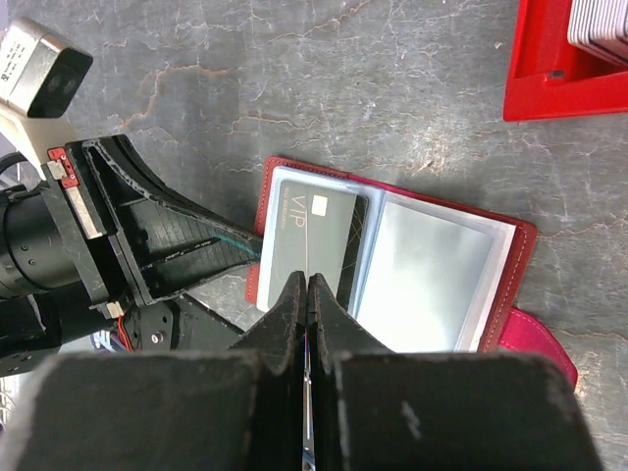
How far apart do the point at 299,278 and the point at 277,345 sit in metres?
0.058

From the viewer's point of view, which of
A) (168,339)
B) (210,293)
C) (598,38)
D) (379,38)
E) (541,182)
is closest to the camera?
(598,38)

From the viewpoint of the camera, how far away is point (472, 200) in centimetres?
18.9

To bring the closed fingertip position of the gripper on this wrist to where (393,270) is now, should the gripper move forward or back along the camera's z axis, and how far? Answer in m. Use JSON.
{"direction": "forward", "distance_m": 0.060}

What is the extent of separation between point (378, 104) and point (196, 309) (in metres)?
0.222

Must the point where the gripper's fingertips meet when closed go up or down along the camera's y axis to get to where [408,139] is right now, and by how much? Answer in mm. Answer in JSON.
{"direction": "up", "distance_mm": 69}

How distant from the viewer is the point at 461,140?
0.187m

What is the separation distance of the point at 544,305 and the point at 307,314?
0.135 m

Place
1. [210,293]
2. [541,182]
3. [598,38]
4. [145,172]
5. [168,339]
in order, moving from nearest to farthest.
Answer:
[598,38] → [541,182] → [145,172] → [210,293] → [168,339]

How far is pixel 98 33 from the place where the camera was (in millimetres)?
337

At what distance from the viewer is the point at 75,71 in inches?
8.24

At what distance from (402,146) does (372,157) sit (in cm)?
1.8

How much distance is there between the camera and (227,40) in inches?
10.15

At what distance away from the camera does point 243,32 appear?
249 mm

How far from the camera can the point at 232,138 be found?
0.887 ft

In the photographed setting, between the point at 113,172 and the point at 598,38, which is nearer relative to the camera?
the point at 598,38

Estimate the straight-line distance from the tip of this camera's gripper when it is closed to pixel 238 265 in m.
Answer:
0.110

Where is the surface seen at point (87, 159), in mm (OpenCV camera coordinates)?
(-119, -41, 202)

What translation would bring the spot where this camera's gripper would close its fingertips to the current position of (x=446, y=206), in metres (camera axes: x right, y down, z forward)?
(0.070, -0.033, 0.045)

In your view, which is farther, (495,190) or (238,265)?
(238,265)

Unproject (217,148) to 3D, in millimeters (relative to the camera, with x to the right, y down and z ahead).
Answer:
(-69, -64, 280)

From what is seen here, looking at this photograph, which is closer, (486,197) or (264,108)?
(486,197)

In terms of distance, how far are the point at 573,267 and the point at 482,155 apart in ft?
0.213

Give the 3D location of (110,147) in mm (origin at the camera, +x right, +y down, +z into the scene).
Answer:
(-111, -49, 209)

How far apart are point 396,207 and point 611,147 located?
0.094 meters

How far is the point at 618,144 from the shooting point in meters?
0.155

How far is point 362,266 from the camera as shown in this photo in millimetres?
218
